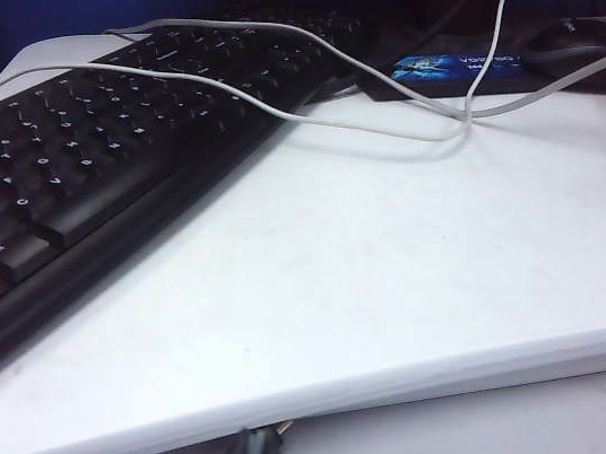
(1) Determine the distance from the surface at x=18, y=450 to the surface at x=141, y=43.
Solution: Straight line: 29.9 cm.
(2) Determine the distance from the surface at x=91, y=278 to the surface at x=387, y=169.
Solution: Straight line: 17.1 cm.
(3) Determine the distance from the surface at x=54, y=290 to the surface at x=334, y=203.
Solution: Straight line: 13.8 cm.
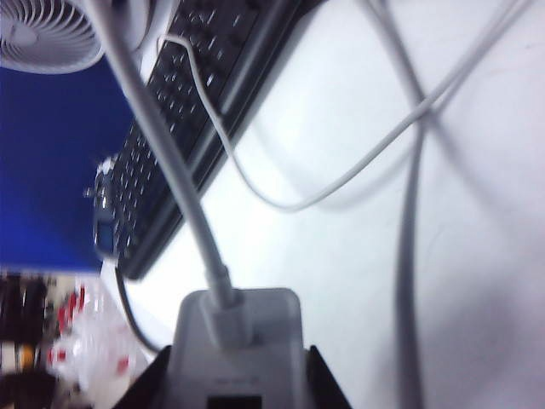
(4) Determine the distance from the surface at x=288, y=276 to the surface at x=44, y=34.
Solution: Straight line: 46.7 cm.
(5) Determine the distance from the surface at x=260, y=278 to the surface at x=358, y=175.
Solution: Straight line: 9.5 cm.
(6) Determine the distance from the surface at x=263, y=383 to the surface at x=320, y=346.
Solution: Straight line: 11.9 cm.
